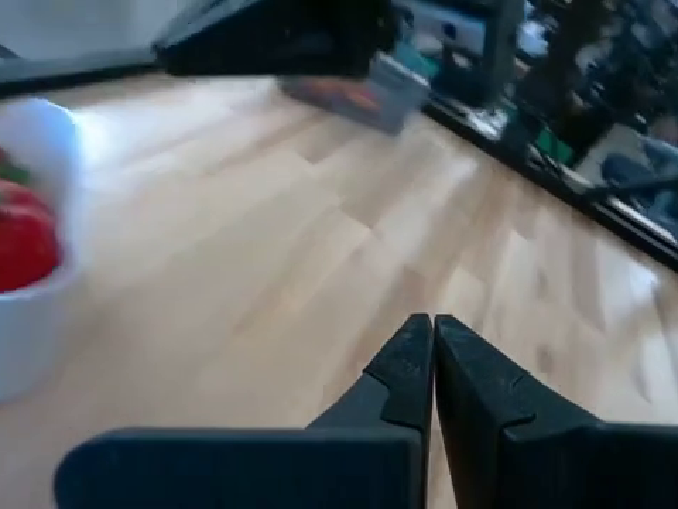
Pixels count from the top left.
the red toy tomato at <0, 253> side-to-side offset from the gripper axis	left: 6.3 inches
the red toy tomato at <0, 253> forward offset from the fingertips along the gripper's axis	2.6 inches
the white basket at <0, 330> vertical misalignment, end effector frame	down: 1.2 inches
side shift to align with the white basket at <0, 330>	left: 6.4 inches
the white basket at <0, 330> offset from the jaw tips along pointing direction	2.3 inches
